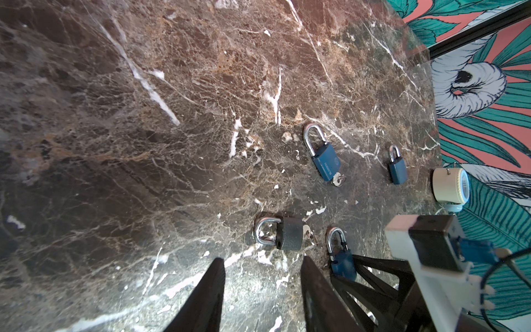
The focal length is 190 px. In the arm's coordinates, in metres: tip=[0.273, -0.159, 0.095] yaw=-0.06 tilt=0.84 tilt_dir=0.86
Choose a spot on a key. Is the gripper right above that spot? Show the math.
Key: at (339, 179)
Going straight down, the gripper lands at: (204, 236)
Error right in the picture ≈ 0.188 m
Error up in the picture ≈ 0.053 m
Picture right, in the arm's axes = (cos(yaw), sin(yaw)) = (cos(-0.06), sin(-0.06)) = (0.998, -0.060)
Picture up, in the arm's axes = (-sin(yaw), cos(yaw)) = (0.060, 0.998)
Move = error right × picture right + error up × picture up = 0.188 × (0.998, -0.060) + 0.053 × (0.060, 0.998) = (0.191, 0.042) m
Target = tip + move = (0.273, -0.159) + (0.191, 0.042) = (0.464, -0.117) m
Distance to move = √(0.191² + 0.042²) = 0.196 m
Lined up (within 0.02 m)? 0.196 ≥ 0.02, so no
